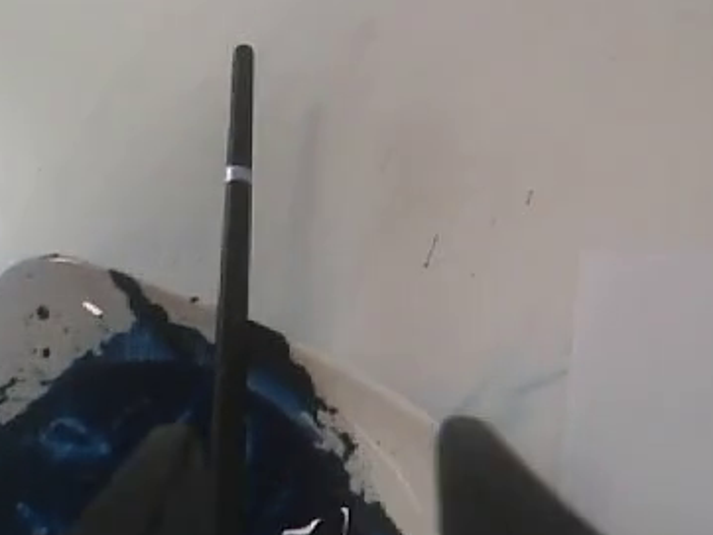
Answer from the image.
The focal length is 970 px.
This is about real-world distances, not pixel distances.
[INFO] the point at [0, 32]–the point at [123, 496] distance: 45.8cm
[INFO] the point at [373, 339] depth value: 33.5cm
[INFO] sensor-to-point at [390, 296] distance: 34.0cm
